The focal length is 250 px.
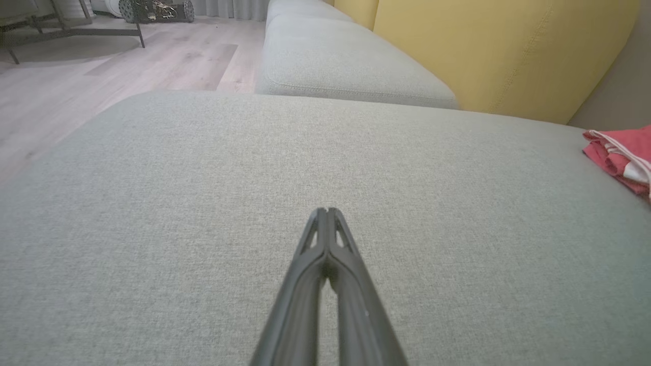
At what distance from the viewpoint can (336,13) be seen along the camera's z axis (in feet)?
5.637

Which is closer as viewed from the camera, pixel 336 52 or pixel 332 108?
pixel 332 108

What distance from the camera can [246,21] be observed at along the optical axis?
297.3 centimetres

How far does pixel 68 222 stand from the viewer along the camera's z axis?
192mm

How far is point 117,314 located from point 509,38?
860 mm

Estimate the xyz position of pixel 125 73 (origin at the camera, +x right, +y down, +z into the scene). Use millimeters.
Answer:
(-1116, -675, 1343)

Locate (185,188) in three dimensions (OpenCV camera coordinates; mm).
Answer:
(-130, -5, 231)

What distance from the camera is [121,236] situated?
7.41 inches

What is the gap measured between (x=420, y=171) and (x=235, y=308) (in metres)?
0.233

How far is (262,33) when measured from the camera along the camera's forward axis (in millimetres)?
2533

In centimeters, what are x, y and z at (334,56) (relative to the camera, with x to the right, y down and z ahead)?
(2.6, -38.6, 69.4)

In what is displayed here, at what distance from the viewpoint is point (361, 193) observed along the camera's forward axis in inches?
9.80

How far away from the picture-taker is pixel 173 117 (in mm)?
333

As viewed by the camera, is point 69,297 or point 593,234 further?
point 593,234

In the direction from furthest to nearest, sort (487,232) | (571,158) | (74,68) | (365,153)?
(74,68) → (571,158) → (365,153) → (487,232)

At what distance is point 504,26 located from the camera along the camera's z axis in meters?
0.598

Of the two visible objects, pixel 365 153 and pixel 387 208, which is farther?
pixel 365 153

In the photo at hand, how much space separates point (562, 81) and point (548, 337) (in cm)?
72.3

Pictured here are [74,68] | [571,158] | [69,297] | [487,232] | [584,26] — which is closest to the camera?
[69,297]

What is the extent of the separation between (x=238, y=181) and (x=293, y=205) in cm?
6.1

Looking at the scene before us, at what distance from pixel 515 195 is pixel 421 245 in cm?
15.2

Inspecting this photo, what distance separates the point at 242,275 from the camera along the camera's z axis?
17.9cm

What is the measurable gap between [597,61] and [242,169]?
34.75 inches
